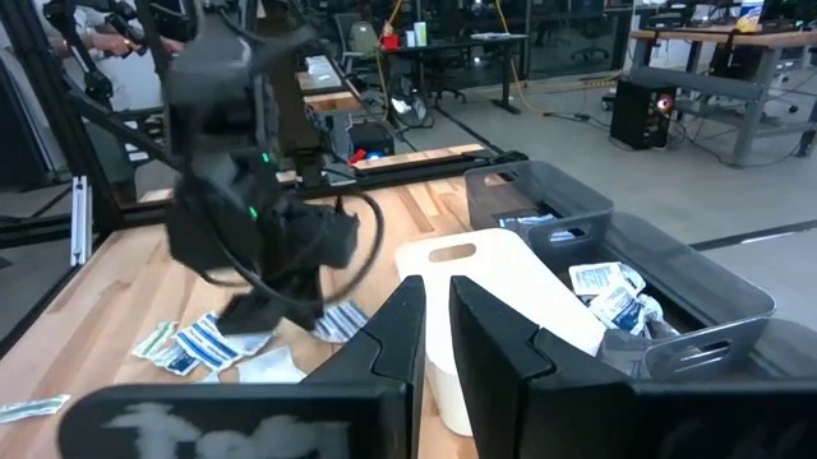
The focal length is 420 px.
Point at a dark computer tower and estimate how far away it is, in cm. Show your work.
Position in the image: (645, 101)
Opposite edges: (636, 149), (647, 83)
Span in the image = √((647 - 636)² + (149 - 83)²) = 67 px
Real span ≈ 46.3 cm
Depth = focal length × real span / span in the image = 420 × 46.3 / 67 = 290.2 cm
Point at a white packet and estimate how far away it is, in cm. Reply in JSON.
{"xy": [268, 369], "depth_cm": 40.9}
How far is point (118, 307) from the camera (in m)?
0.524
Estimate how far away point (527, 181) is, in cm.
68.0
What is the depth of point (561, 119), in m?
3.940
